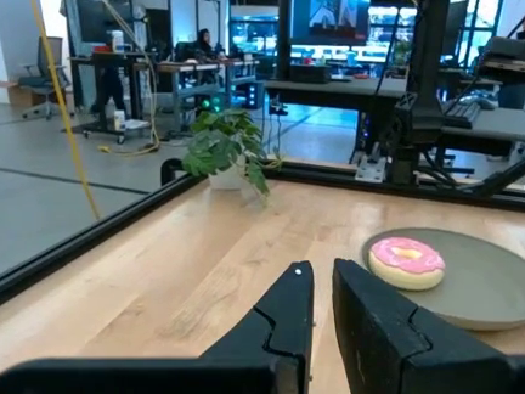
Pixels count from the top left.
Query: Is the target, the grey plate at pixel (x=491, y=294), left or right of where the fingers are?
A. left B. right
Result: B.
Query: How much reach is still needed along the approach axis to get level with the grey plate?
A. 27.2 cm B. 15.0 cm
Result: A.
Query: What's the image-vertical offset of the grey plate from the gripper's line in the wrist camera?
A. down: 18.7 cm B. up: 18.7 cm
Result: A.
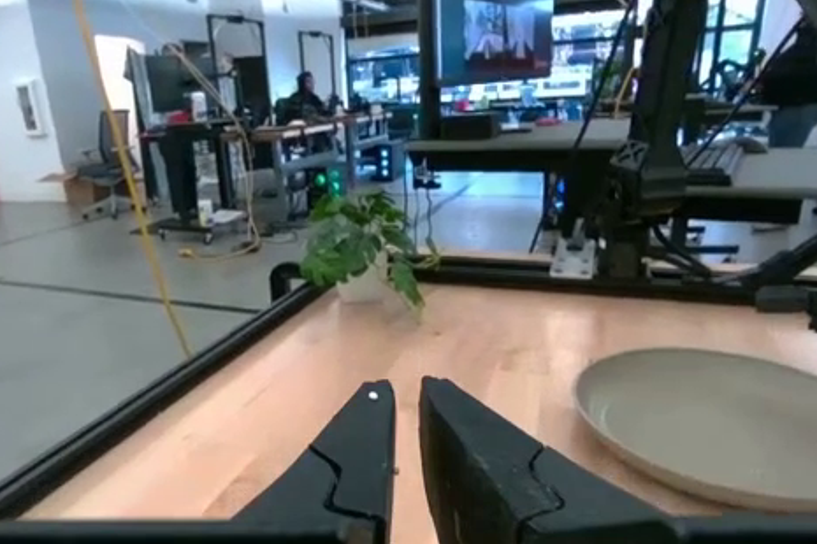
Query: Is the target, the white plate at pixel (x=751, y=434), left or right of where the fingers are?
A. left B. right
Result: B.
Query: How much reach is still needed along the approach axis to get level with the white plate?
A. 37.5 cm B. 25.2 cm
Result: B.
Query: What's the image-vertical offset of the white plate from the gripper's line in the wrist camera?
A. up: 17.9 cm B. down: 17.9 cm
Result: B.
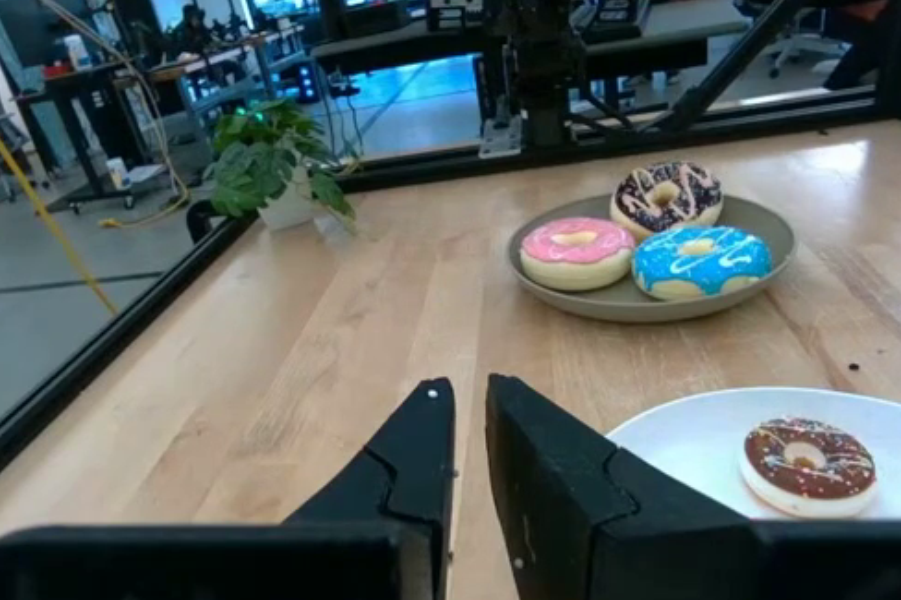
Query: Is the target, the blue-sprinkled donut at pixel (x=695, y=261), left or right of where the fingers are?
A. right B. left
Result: A.
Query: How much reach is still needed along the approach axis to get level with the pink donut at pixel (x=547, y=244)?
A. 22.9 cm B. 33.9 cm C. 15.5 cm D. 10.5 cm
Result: B.
